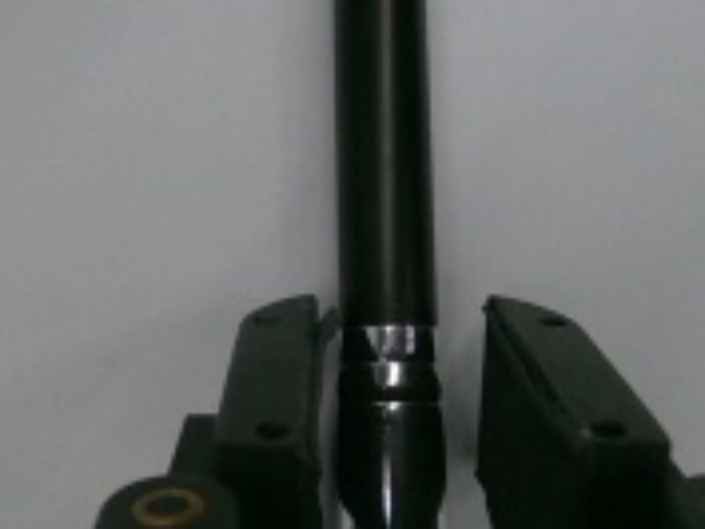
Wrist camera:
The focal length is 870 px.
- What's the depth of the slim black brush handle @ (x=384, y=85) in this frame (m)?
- ~0.093 m
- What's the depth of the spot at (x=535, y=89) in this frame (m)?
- ~0.117 m
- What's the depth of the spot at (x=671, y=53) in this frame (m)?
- ~0.120 m
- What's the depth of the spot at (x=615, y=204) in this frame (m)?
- ~0.116 m
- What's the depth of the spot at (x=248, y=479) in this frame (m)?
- ~0.068 m
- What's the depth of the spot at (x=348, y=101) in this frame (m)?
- ~0.094 m
